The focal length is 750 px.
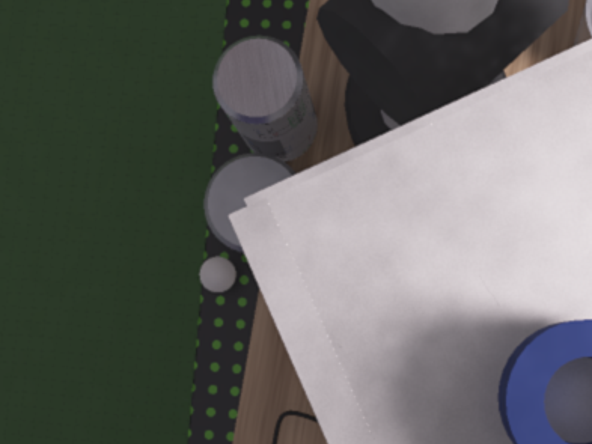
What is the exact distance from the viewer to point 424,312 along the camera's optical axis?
0.910 ft

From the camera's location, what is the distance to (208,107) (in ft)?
4.48

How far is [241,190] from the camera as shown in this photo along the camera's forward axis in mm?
625

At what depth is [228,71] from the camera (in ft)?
1.80

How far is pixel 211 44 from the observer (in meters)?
1.38

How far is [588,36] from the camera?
549 mm

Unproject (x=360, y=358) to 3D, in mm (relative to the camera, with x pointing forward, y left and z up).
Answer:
(277, -24, -52)

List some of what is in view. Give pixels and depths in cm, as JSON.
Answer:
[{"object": "can", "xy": [267, 97], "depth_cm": 54.4}, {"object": "ball", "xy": [217, 274], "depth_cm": 62.2}]

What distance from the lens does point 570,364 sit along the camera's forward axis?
26.8cm

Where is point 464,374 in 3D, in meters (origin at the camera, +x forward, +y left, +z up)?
(0.272, -0.063, -0.057)

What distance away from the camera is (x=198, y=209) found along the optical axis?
1.34 meters
